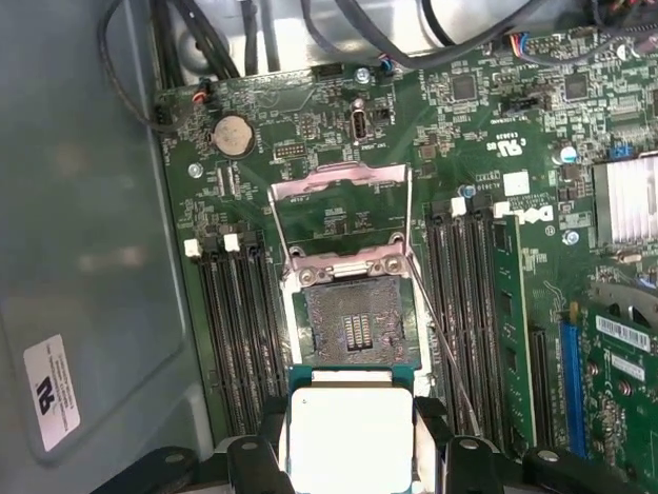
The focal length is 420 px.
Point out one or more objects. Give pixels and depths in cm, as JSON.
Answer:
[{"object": "green motherboard", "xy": [497, 152], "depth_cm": 22.4}]

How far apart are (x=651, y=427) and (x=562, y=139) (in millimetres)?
143

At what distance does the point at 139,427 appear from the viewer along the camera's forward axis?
16.9cm

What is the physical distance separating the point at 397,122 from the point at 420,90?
0.068ft

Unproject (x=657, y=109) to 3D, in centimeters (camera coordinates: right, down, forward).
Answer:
(17.4, -7.3, 22.1)

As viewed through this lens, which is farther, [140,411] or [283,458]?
[140,411]

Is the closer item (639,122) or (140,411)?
(140,411)

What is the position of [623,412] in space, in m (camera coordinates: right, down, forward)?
(0.136, 0.076, 0.190)

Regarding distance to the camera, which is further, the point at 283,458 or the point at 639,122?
the point at 639,122

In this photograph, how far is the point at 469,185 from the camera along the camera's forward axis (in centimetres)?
22.0

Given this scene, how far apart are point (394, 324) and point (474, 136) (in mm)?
111

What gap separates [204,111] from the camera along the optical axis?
0.223 meters

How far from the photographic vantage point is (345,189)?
0.745 feet

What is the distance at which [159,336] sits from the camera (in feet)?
0.650

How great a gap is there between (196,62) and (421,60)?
4.92 inches

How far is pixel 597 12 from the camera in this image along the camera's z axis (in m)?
0.209

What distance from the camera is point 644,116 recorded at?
22.2 centimetres

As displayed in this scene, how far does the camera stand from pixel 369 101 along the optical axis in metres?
0.222
